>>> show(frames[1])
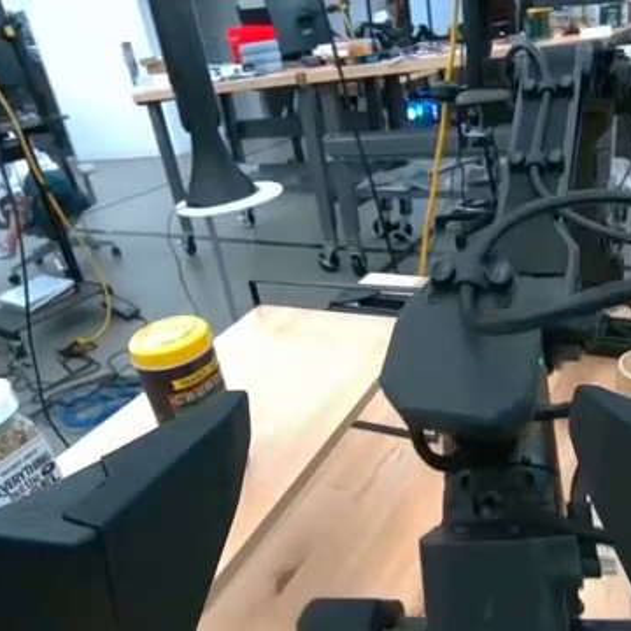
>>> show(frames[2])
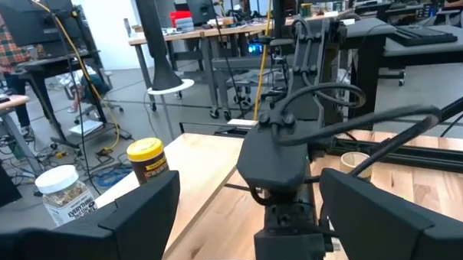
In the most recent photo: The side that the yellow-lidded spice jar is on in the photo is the left.
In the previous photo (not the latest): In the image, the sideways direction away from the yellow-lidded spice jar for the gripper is right.
